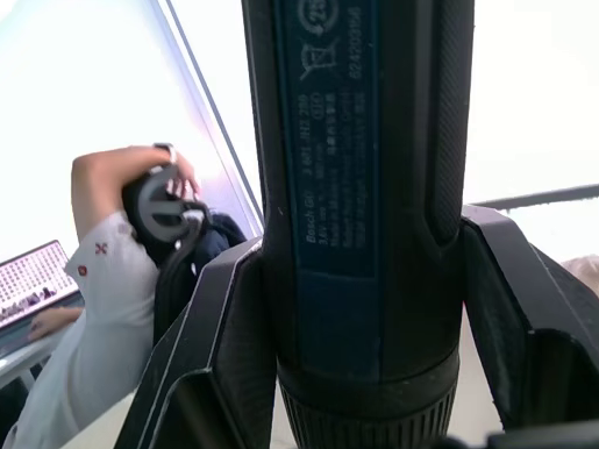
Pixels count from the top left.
hey which is further back, pixel (412, 105) or the seated person at (94, 320)
=> The seated person at (94, 320) sits farther back.
How far off is pixel (412, 42) from whoever took this picture? Answer in centimeters.
=> Estimated at 6 cm.
is pixel (115, 315) closer than 200 cm to the camera
=> yes
